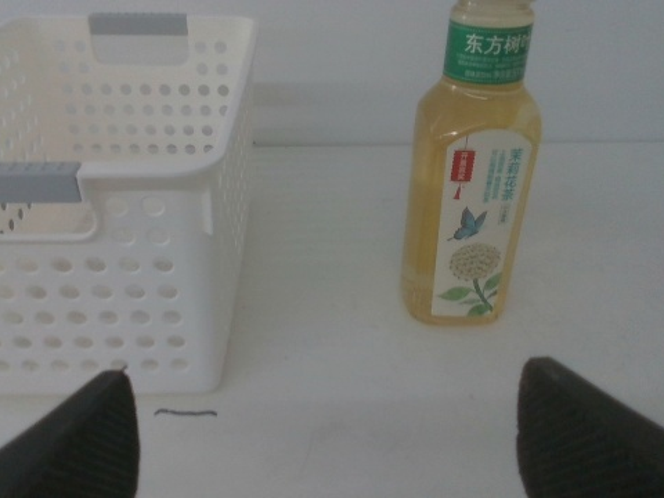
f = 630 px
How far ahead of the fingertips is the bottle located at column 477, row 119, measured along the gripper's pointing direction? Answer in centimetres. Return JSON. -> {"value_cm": 19.8}
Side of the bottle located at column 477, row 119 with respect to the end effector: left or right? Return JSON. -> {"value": "right"}
